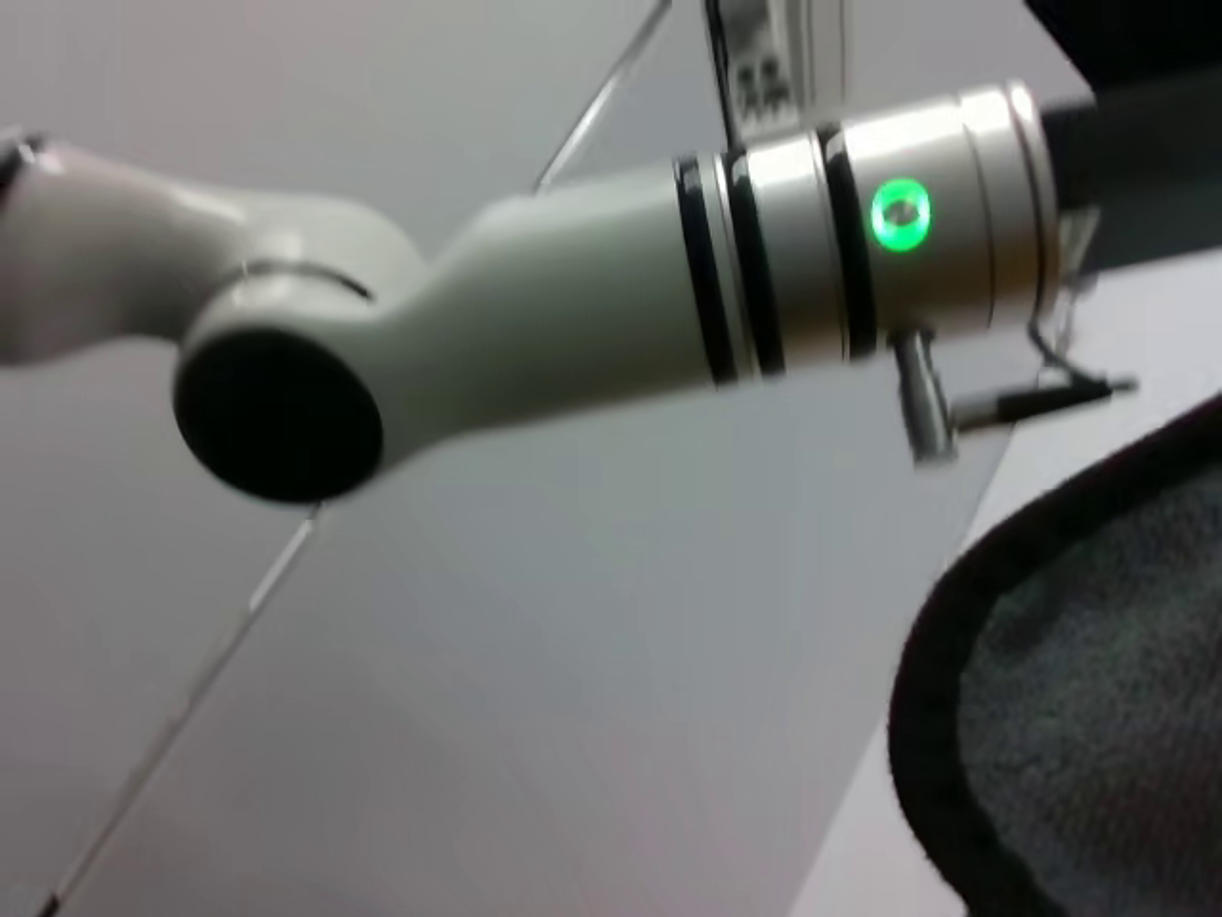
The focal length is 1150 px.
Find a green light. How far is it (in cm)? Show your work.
Position in the image: (902, 211)
Edges: (901, 178), (901, 251)
Size in pixels = 251 - 178 = 73 px
Actual size ≈ 1.8 cm
Depth = focal length * actual size / size in pixels = 1150 * 1.8 / 73 = 28.4 cm
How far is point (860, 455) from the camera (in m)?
0.771
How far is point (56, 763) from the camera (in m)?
0.523
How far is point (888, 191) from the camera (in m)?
0.291
